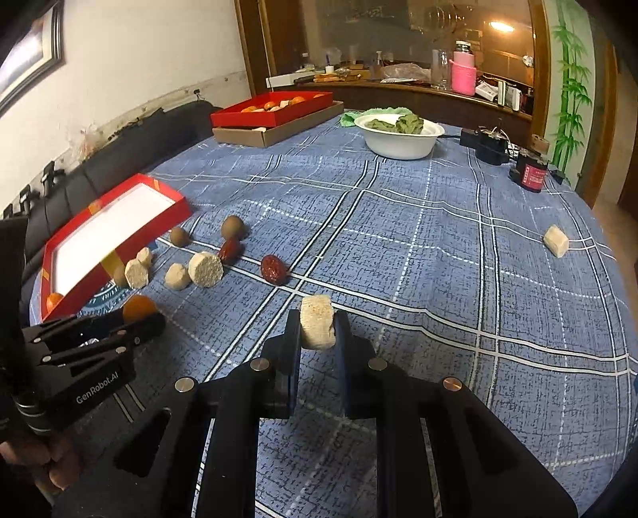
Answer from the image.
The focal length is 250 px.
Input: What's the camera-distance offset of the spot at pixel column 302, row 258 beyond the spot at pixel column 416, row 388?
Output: 14.5 centimetres
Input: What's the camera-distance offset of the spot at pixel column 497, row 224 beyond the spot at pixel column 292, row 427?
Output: 10.2 centimetres
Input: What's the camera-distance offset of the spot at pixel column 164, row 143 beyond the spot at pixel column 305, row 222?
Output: 76.8 centimetres
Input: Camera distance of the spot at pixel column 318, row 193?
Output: 28.5 centimetres
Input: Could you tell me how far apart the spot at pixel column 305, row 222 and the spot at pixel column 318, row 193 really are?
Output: 5.7 centimetres
